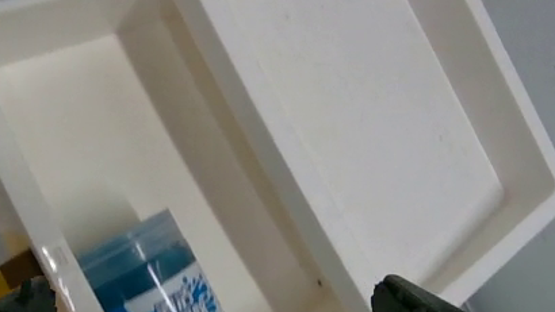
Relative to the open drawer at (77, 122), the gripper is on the right.
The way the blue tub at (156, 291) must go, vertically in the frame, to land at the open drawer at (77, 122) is up.
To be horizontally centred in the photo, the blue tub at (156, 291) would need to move right.
